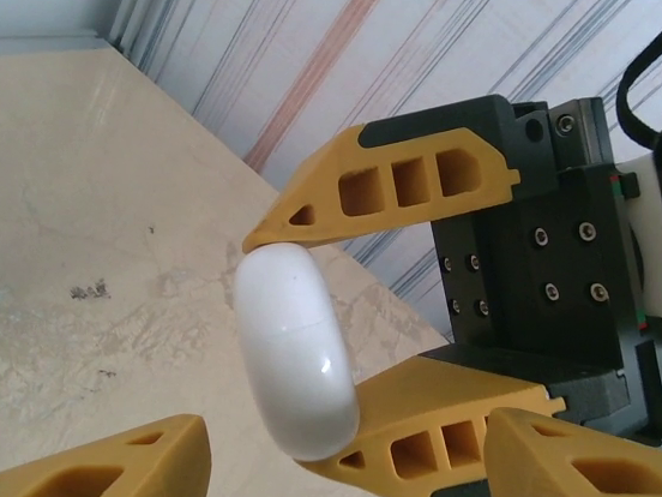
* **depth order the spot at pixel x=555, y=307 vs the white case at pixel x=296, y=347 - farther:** spot at pixel x=555, y=307
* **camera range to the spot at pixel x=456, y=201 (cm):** 11
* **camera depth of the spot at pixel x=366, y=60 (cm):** 61
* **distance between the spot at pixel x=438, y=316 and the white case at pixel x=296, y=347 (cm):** 67
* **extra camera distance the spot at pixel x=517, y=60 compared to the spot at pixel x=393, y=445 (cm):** 44
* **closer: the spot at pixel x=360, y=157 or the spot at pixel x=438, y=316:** spot at pixel x=360, y=157
